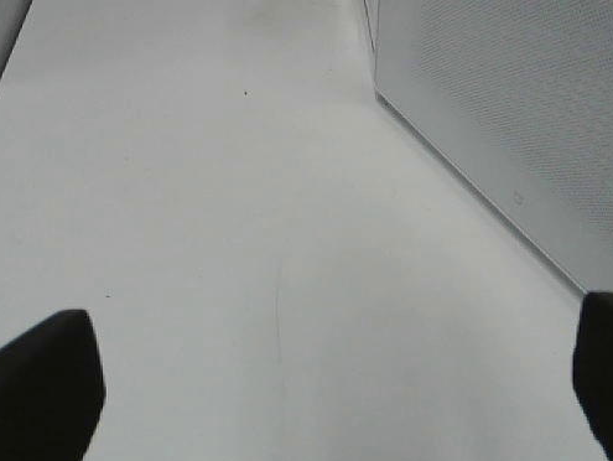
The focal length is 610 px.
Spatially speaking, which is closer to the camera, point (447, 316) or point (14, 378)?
point (14, 378)

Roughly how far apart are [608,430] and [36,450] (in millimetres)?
98

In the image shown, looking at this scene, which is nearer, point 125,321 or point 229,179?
point 125,321

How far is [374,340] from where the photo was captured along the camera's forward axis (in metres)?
0.395

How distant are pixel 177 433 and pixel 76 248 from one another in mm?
169

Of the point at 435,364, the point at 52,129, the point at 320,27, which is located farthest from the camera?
the point at 320,27

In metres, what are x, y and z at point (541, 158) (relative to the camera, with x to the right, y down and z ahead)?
(0.148, -0.045, 0.378)

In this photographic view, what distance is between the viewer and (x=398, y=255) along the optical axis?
1.430 ft

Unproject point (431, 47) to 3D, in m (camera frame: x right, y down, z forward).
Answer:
(0.090, -0.131, 0.435)

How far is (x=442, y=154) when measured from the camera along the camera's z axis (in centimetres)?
48.1

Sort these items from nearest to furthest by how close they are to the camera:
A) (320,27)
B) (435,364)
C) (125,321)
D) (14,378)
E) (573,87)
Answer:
(14,378) < (573,87) < (435,364) < (125,321) < (320,27)

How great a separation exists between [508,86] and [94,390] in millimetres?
330

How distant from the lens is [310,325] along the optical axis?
405 mm

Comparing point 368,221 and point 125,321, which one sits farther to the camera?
point 368,221

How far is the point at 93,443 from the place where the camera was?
0.366 m

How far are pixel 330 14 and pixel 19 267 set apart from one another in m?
0.385

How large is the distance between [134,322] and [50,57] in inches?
12.94

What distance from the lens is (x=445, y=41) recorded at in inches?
16.49

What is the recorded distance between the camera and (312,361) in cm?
38.9

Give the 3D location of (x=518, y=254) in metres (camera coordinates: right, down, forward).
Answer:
(0.152, 0.017, 0.431)

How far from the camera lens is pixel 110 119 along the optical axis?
54.9 centimetres

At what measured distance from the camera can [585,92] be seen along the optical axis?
326 mm
